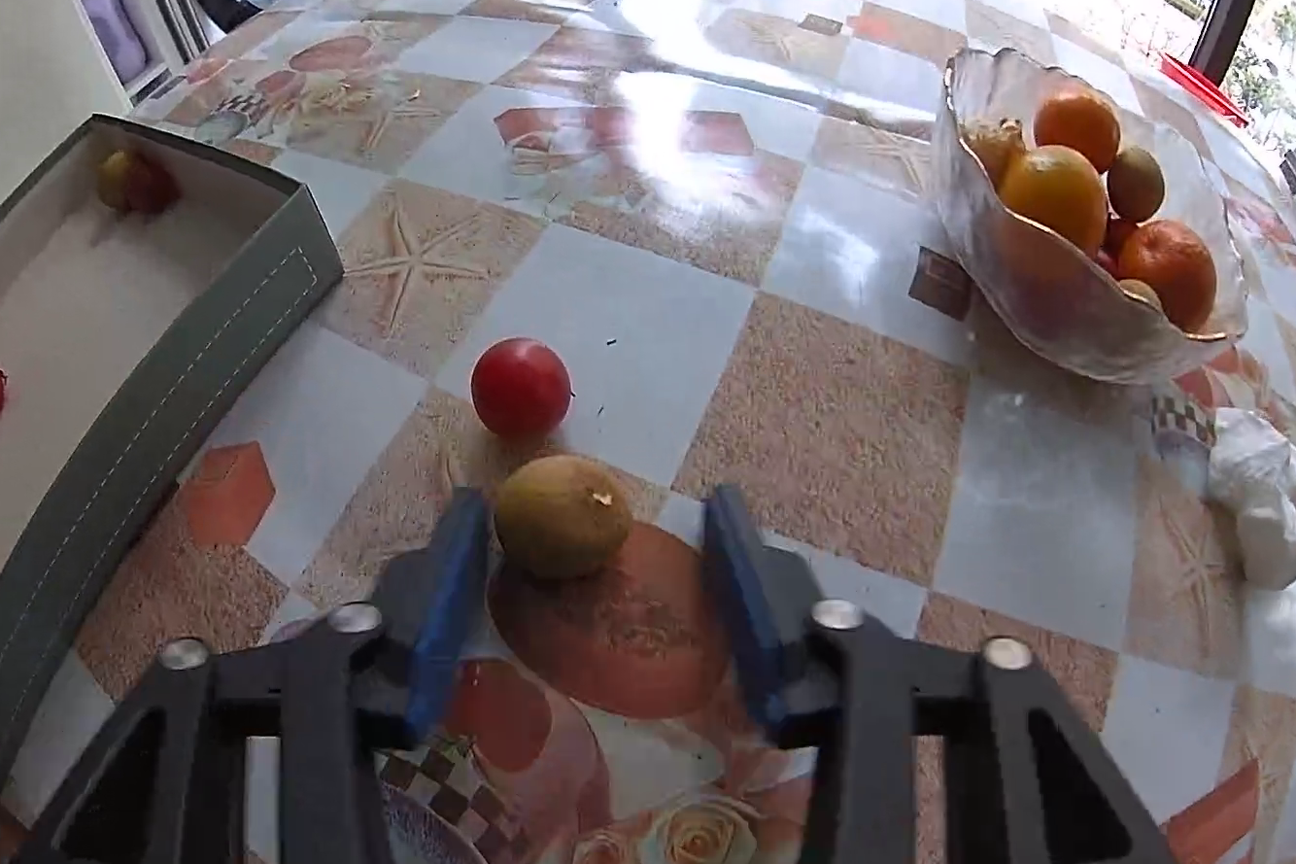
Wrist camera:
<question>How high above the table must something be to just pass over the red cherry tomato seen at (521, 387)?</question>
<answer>It reaches 2.1 cm.</answer>
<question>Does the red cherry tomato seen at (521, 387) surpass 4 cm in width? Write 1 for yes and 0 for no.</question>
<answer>0</answer>
